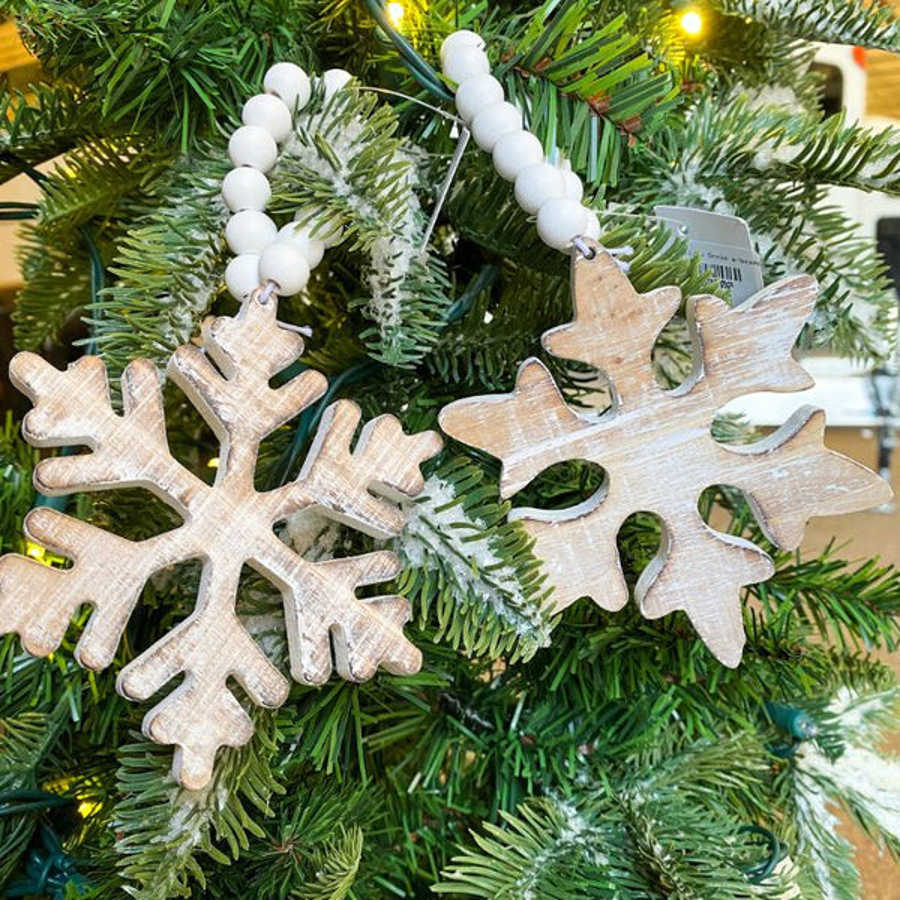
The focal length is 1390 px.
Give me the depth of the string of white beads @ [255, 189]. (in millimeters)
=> 404
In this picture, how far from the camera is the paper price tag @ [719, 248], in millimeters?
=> 463
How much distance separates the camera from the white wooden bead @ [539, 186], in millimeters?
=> 410
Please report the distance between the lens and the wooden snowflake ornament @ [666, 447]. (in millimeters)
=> 409
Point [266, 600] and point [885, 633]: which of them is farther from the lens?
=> point [885, 633]
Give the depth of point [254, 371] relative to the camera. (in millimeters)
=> 389
